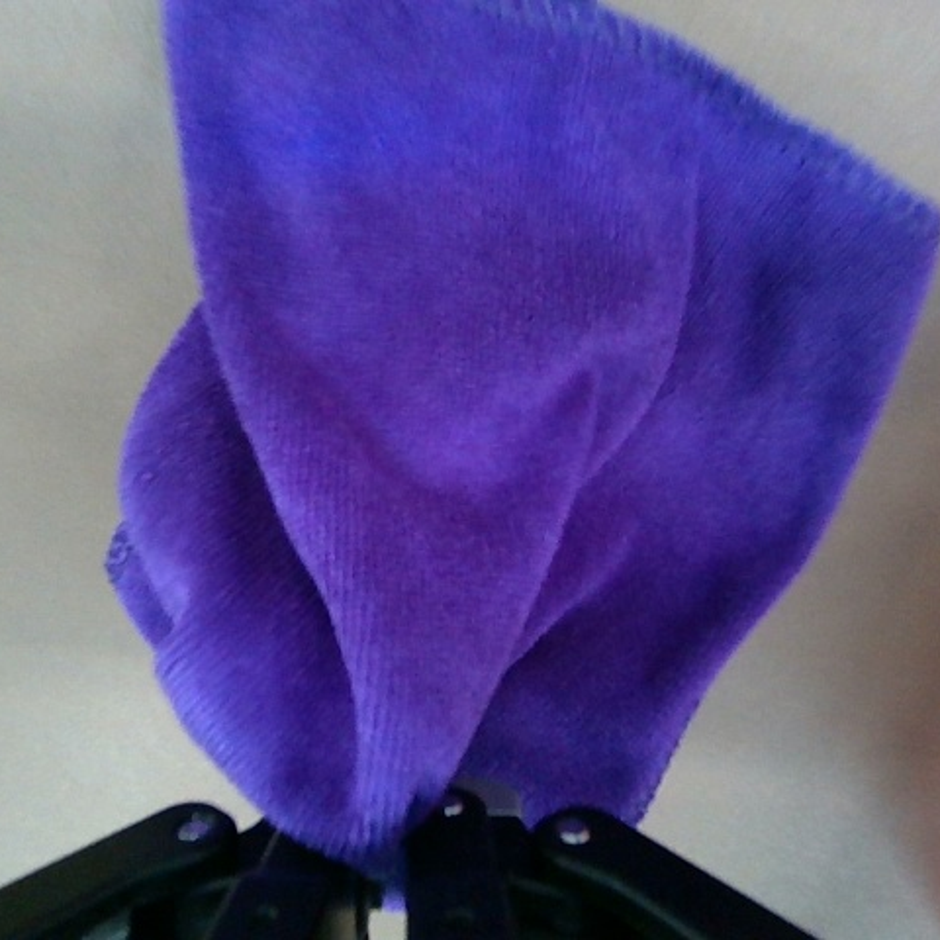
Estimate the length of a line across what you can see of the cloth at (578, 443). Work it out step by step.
Physical span ≈ 13.7 cm
Edge pixels: (141, 398), (848, 472)
Span in pixels = √((848 − 141)² + (472 − 398)²) = 711 px
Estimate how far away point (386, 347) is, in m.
0.127
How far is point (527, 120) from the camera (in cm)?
12.5
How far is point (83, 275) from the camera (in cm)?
15.5
